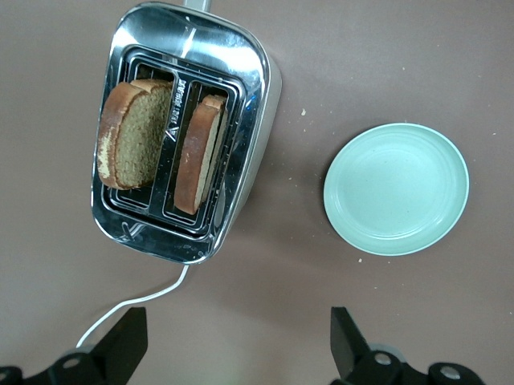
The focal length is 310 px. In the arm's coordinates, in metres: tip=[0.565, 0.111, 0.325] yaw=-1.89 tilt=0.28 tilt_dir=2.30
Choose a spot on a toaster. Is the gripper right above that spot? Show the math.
Toaster: at (185, 46)
Where the gripper would land: (283, 166)
Gap right in the picture: about -0.074 m
Gap up in the picture: about 0.149 m
Picture right, in the arm's axes = (cos(yaw), sin(yaw)) = (cos(-1.89), sin(-1.89)) = (-0.314, -0.949)
Picture up, in the arm's axes = (-sin(yaw), cos(yaw)) = (0.949, -0.314)
Move = gap right * picture right + gap up * picture up = -0.074 * (-0.314, -0.949) + 0.149 * (0.949, -0.314) = (0.165, 0.023) m
New position = tip + move = (0.565, 0.111) + (0.165, 0.023) = (0.730, 0.134) m
Length of the move = sqrt(0.165^2 + 0.023^2) = 0.167 m
Lined up (within 0.02 m)? 0.167 >= 0.02, so no
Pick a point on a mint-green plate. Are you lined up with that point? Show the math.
Mint-green plate: at (395, 194)
Where the gripper would land: (283, 166)
Gap right in the picture: about 0.168 m
Gap up in the picture: about -0.039 m
Picture right, in the arm's axes = (cos(yaw), sin(yaw)) = (cos(-1.89), sin(-1.89)) = (-0.314, -0.949)
Picture up, in the arm's axes = (-sin(yaw), cos(yaw)) = (0.949, -0.314)
Move = gap right * picture right + gap up * picture up = 0.168 * (-0.314, -0.949) + (-0.039) * (0.949, -0.314) = (-0.090, -0.147) m
New position = tip + move = (0.565, 0.111) + (-0.090, -0.147) = (0.475, -0.036) m
Length of the move = sqrt((-0.090)^2 + (-0.147)^2) = 0.172 m
Lined up (within 0.02 m)? 0.172 >= 0.02, so no
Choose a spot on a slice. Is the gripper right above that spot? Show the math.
Slice: at (134, 114)
Where the gripper would land: (283, 166)
Gap right in the picture: about -0.116 m
Gap up in the picture: about 0.093 m
Picture right, in the arm's axes = (cos(yaw), sin(yaw)) = (cos(-1.89), sin(-1.89)) = (-0.314, -0.949)
Picture up, in the arm's axes = (-sin(yaw), cos(yaw)) = (0.949, -0.314)
Move = gap right * picture right + gap up * picture up = -0.116 * (-0.314, -0.949) + 0.093 * (0.949, -0.314) = (0.125, 0.081) m
New position = tip + move = (0.565, 0.111) + (0.125, 0.081) = (0.690, 0.192) m
Length of the move = sqrt(0.125^2 + 0.081^2) = 0.149 m
Lined up (within 0.02 m)? 0.149 >= 0.02, so no
